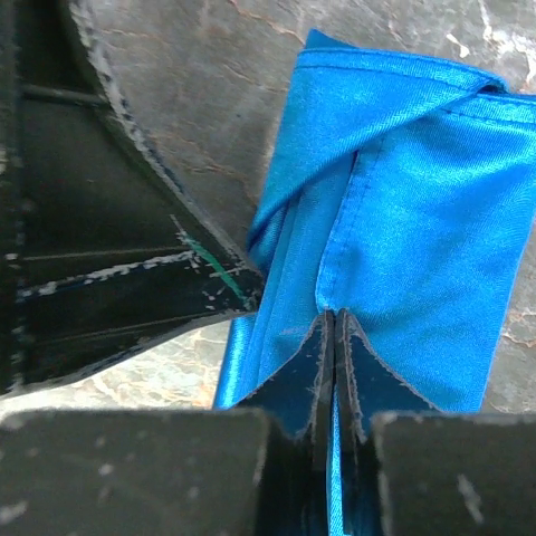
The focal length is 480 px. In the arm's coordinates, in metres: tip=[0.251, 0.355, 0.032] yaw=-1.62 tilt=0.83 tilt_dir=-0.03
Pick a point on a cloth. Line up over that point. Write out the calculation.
Cloth: at (414, 150)
Where the gripper would land: (338, 312)
Gap right in the image ≈ 0.024 m
Gap up in the image ≈ 0.054 m
Image right, in the arm's axes = (cos(yaw), sin(yaw)) = (cos(-1.62), sin(-1.62)) = (-0.049, -0.999)
Image up, in the arm's axes = (-sin(yaw), cos(yaw)) = (0.999, -0.049)
Move = gap right × image right + gap up × image up = 0.024 × (-0.049, -0.999) + 0.054 × (0.999, -0.049) = (0.053, -0.027) m
New position = tip + move = (0.251, 0.355) + (0.053, -0.027) = (0.304, 0.328) m
Distance to move = √(0.053² + (-0.027)²) = 0.059 m
Lined up already (within 0.02 m)? 0.059 ≥ 0.02, so no
